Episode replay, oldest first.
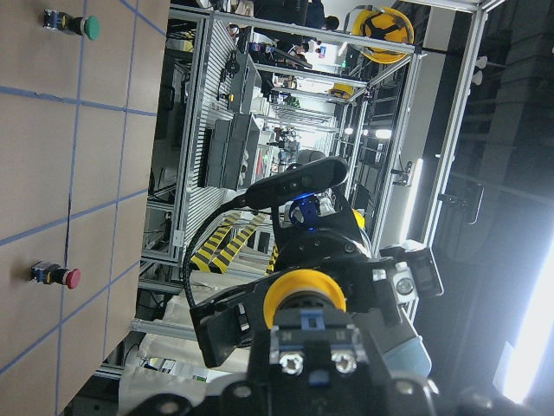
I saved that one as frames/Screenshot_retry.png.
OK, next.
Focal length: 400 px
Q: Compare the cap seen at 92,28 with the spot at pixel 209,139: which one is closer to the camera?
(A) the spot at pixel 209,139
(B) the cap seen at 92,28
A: (B) the cap seen at 92,28
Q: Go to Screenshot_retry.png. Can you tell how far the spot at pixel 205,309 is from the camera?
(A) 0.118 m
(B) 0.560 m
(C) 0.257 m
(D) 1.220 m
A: (C) 0.257 m
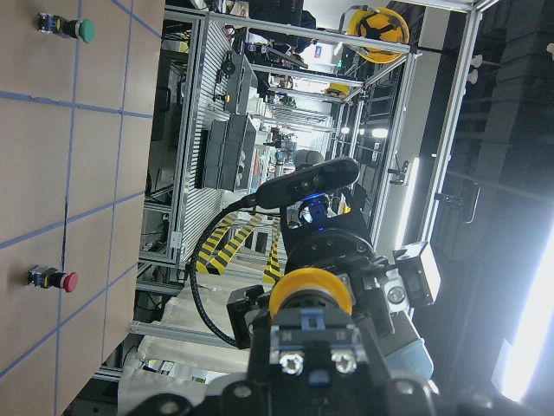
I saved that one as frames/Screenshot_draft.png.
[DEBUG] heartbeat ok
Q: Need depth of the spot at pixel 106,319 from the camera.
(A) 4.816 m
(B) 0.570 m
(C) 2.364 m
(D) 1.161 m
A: (D) 1.161 m
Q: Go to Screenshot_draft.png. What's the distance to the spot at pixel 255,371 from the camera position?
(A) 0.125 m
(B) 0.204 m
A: (A) 0.125 m
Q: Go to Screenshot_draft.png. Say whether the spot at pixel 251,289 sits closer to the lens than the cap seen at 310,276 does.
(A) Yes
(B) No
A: (B) No
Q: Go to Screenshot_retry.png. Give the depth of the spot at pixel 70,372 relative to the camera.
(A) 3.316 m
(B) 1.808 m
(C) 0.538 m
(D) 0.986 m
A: (D) 0.986 m
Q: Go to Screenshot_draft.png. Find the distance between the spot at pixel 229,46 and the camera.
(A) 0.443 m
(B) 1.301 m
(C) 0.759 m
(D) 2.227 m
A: (D) 2.227 m
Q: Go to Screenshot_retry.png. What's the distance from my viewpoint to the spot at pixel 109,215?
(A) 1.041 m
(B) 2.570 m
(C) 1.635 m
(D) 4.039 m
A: (A) 1.041 m
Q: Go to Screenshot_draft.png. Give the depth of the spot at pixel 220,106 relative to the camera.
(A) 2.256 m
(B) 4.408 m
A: (A) 2.256 m
